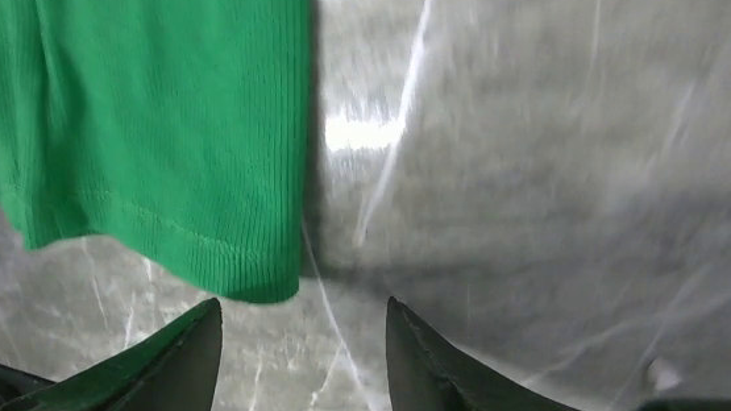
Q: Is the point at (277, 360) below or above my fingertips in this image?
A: Below
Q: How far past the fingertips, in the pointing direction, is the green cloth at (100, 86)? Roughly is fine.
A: About 2 inches
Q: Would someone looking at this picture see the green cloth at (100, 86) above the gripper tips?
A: Yes
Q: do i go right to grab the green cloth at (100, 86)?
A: No
